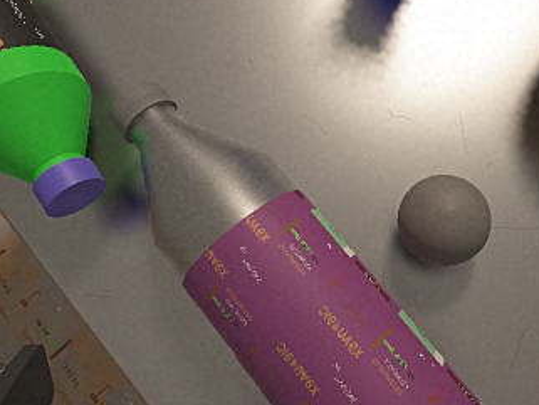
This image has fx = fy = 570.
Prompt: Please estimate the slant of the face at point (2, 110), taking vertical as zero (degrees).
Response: 57

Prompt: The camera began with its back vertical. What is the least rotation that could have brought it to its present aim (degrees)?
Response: 77

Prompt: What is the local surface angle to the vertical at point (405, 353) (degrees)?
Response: 47

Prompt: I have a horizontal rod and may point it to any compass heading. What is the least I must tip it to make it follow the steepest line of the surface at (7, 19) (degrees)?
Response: 47

